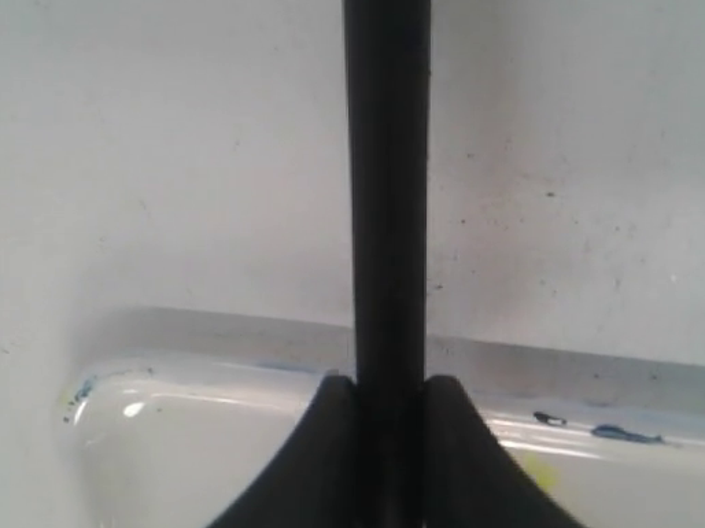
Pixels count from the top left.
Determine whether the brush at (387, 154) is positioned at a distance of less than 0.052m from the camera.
No
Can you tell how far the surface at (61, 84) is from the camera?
Approximately 14.6cm
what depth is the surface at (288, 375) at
Approximately 15.5cm
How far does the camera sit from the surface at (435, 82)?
Approximately 12.3cm
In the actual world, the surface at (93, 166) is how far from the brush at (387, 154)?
Approximately 8.3cm
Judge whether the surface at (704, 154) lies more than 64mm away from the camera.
Yes
